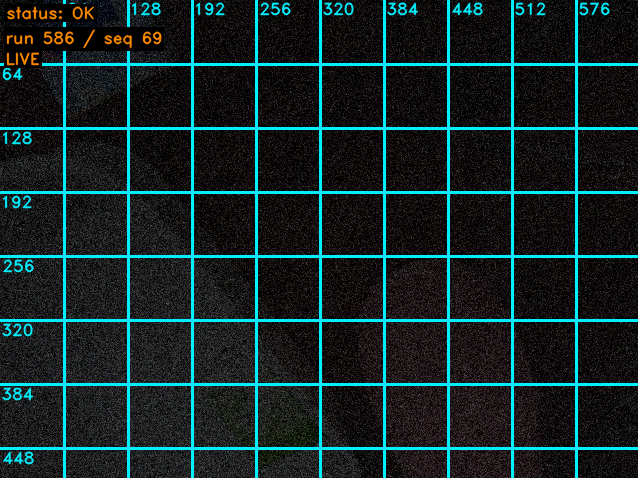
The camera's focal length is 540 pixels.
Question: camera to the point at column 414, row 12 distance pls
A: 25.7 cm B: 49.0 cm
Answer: A

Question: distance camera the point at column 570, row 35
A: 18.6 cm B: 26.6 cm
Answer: B

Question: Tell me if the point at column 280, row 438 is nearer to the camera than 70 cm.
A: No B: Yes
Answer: B

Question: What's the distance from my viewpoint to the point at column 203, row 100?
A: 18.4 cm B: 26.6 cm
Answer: B

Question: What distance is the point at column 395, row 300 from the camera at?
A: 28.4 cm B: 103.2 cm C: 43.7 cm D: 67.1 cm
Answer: A

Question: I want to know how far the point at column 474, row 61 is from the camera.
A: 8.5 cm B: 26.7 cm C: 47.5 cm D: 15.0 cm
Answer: B

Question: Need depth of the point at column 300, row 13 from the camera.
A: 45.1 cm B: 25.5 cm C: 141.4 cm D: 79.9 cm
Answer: B

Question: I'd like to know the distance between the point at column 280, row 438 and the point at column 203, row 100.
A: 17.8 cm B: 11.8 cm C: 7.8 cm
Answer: A

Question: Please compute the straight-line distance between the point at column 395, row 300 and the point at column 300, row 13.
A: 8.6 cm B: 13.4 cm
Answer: B

